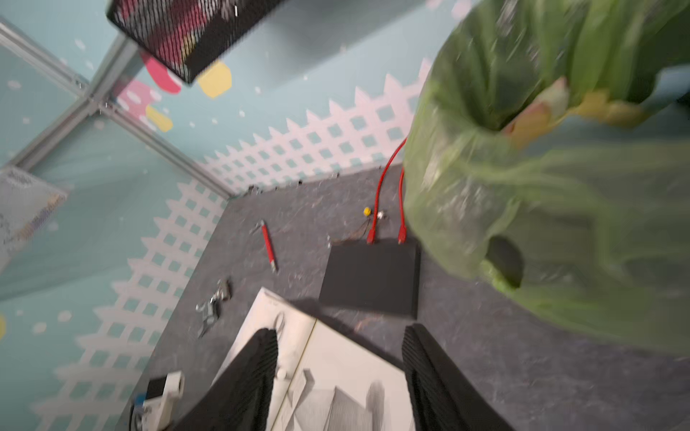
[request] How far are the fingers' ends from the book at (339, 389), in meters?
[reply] About 0.297 m
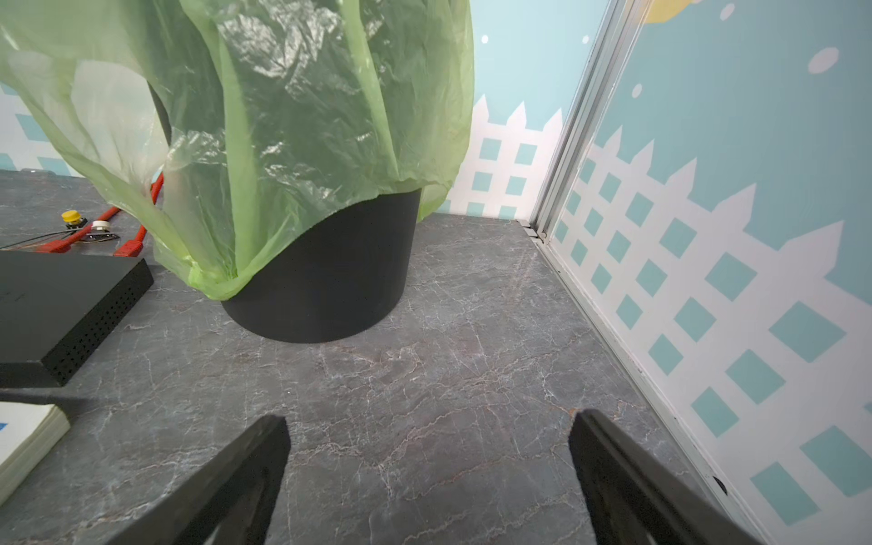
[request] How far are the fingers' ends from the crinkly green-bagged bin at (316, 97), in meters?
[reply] About 0.132 m
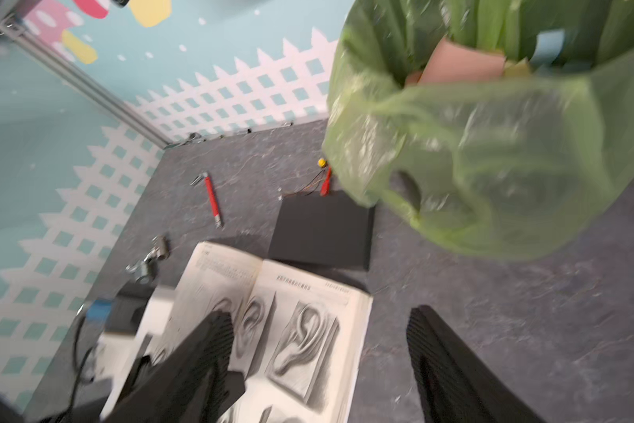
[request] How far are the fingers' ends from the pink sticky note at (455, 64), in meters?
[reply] About 0.250 m
